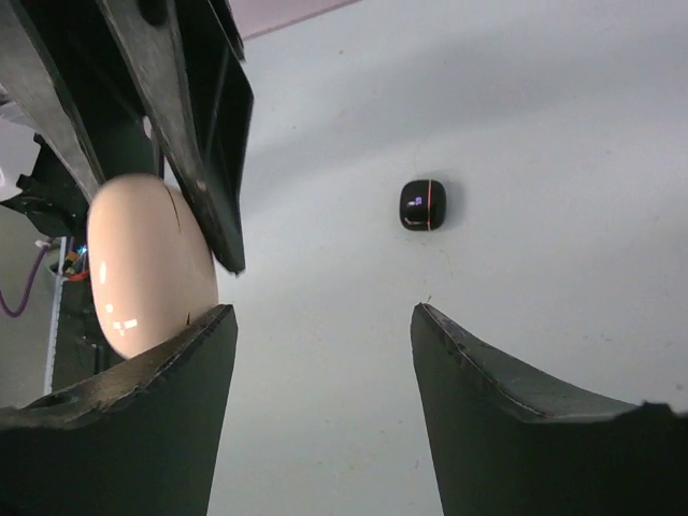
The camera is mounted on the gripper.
**Question:** I need the actual distance from point (416, 295) to point (55, 192), not the on-screen one.
[A] 35 centimeters
[B] 21 centimeters
[C] 60 centimeters
[D] 12 centimeters
**Answer:** A

**Question:** Check the photo: how much farther is point (385, 74) than point (184, 30)?
[A] 23 centimeters
[B] 72 centimeters
[C] 41 centimeters
**Answer:** C

**Question:** Let me know the depth of point (108, 58).
[A] 10 centimeters
[B] 21 centimeters
[C] 15 centimeters
[D] 31 centimeters
**Answer:** C

**Question:** Can you tell how far point (416, 295) is from the camera?
[A] 64 centimeters
[B] 44 centimeters
[C] 30 centimeters
[D] 21 centimeters
**Answer:** B

**Question:** Looking at this photo, what's the depth of point (163, 138)?
[A] 13 centimeters
[B] 8 centimeters
**Answer:** A

**Question:** Would you say point (151, 474) sits under 3.3 centimeters away from the camera?
[A] Yes
[B] No
**Answer:** B

**Question:** If I'm looking through this camera, how far away is point (55, 192)?
[A] 42 centimeters
[B] 27 centimeters
[C] 17 centimeters
**Answer:** A

**Question:** Let me check the distance from point (184, 30) to point (385, 74).
[A] 85 centimeters
[B] 162 centimeters
[C] 45 centimeters
[D] 23 centimeters
**Answer:** C

